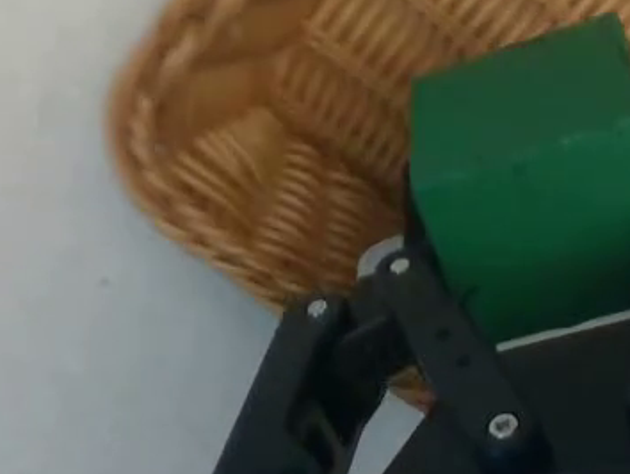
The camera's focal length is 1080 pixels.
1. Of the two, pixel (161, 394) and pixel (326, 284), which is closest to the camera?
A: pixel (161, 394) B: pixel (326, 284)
B
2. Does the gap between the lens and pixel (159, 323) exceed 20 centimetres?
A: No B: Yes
B
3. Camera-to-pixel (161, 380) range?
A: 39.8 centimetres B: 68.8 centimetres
A
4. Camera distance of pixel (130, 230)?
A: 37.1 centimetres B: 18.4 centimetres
A
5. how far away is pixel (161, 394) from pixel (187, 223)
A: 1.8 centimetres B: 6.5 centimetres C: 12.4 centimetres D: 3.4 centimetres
C
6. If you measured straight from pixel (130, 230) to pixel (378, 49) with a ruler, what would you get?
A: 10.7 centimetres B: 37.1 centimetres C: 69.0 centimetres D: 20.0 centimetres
A
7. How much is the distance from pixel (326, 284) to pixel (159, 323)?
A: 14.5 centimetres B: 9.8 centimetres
B
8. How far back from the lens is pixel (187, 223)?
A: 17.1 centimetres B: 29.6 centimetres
B
